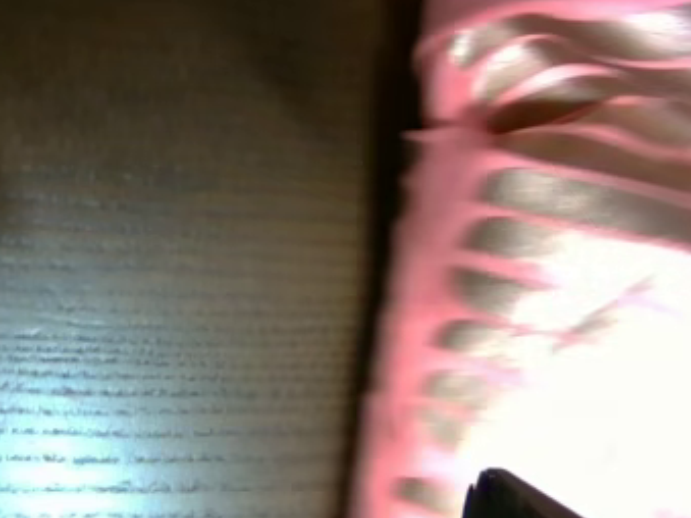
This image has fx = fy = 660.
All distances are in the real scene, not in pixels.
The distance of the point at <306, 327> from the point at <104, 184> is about 61mm.
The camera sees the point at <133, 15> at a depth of 131mm.
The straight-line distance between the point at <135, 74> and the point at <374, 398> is 103mm.
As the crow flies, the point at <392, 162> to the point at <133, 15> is 69mm.
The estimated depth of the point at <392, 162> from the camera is 166mm.
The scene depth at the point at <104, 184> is 137mm.
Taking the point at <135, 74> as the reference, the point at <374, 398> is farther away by 47mm.
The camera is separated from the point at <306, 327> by 167mm.
